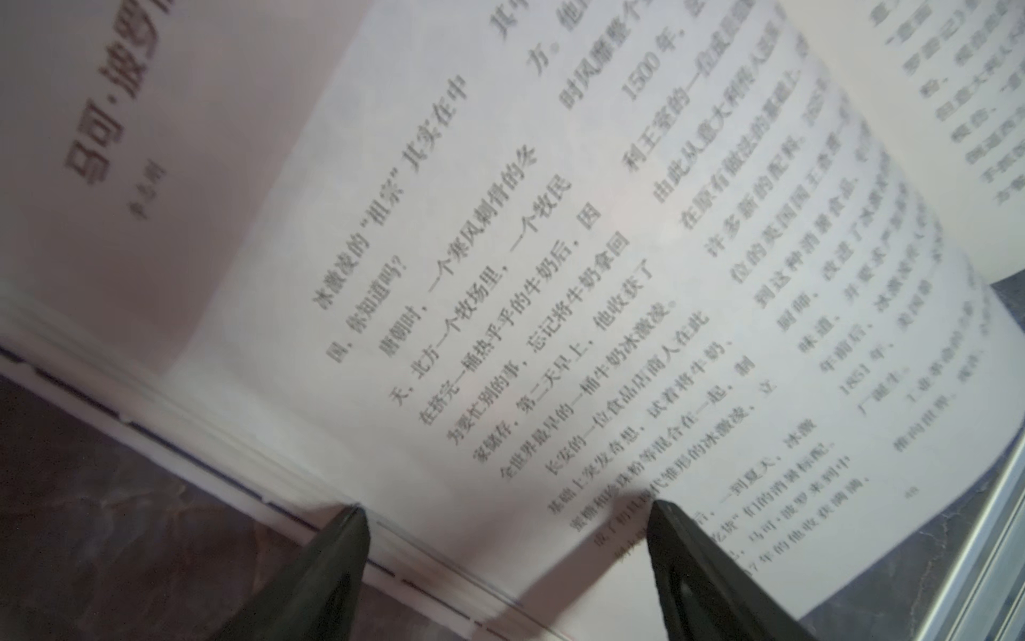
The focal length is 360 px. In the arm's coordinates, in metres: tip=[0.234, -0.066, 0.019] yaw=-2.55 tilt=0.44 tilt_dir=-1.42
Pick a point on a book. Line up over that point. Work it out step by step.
Book: at (503, 270)
Where the gripper would land: (507, 513)
Gap right in the picture: about -0.003 m
Gap up in the picture: about 0.061 m
Picture right, in the arm's axes = (cos(yaw), sin(yaw)) = (cos(-2.55), sin(-2.55)) = (-0.830, -0.558)
Picture up, in the arm's axes = (-sin(yaw), cos(yaw)) = (0.558, -0.830)
Move = gap right * picture right + gap up * picture up = -0.003 * (-0.830, -0.558) + 0.061 * (0.558, -0.830) = (0.037, -0.049) m
Goal = tip + move = (0.234, -0.066) + (0.037, -0.049) = (0.271, -0.115) m
Length of the move = sqrt(0.037^2 + (-0.049)^2) = 0.061 m
Lined up to begin with (within 0.02 m)? 0.061 >= 0.02, so no
